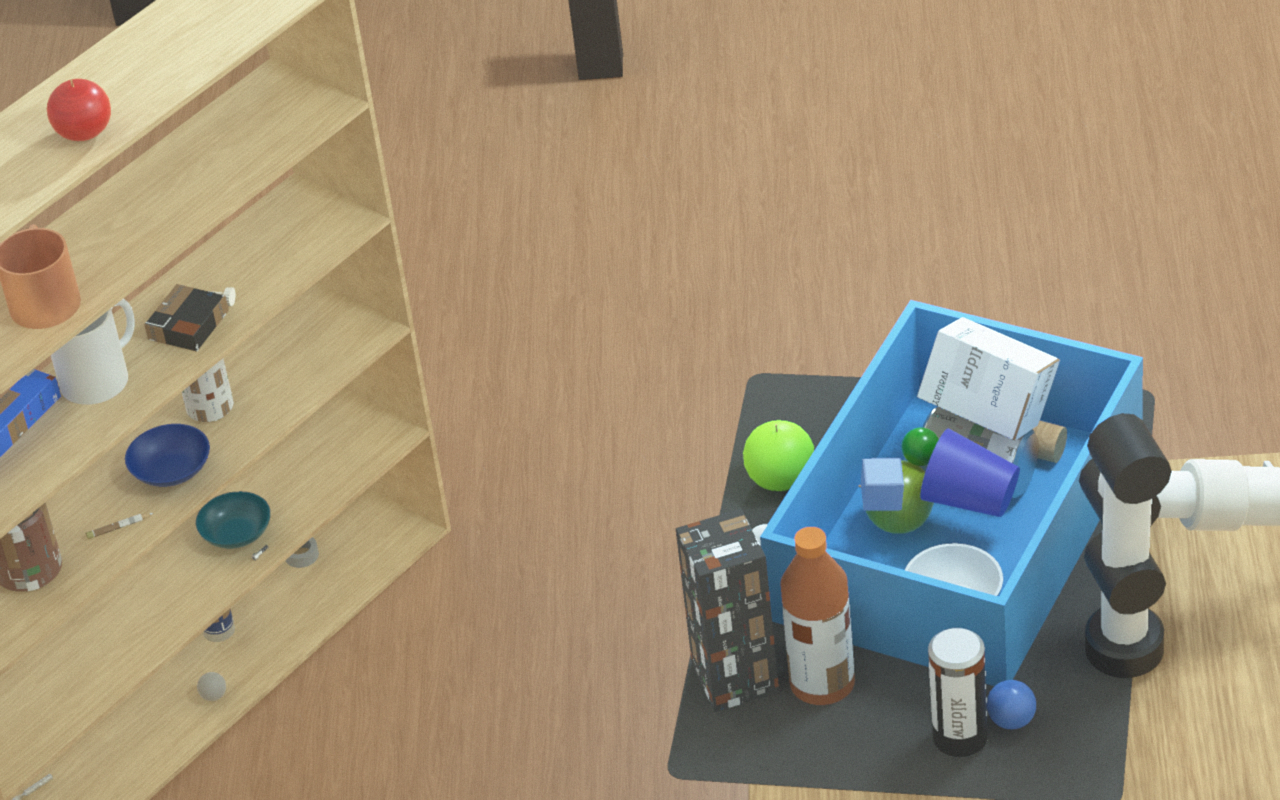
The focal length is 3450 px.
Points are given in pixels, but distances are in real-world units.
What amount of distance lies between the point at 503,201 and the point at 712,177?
335mm

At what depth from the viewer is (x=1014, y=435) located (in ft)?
11.558

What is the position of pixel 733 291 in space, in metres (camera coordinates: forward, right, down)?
(5.285, 0.143, -0.166)

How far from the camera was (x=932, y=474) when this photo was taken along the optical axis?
347.1 cm

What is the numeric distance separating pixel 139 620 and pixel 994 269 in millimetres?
1468

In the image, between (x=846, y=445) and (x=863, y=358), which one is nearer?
(x=846, y=445)

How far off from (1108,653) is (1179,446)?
160.9 cm

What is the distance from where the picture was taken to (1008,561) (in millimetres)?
3524

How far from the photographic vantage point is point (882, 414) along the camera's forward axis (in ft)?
11.933

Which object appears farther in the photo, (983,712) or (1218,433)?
(1218,433)

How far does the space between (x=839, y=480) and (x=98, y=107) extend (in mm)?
1071

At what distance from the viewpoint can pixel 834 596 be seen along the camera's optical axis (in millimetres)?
3315

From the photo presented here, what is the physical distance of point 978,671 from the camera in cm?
326.3

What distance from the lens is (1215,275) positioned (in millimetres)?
5208

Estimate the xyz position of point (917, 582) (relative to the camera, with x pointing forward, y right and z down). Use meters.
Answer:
(3.354, 0.270, 0.178)

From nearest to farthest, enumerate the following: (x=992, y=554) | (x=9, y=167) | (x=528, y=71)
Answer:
(x=992, y=554) < (x=9, y=167) < (x=528, y=71)

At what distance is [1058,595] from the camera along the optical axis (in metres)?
3.486

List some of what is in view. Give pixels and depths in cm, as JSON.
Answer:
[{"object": "bottle", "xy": [817, 622], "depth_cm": 332.7}, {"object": "cube", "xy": [882, 484], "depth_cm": 346.5}]
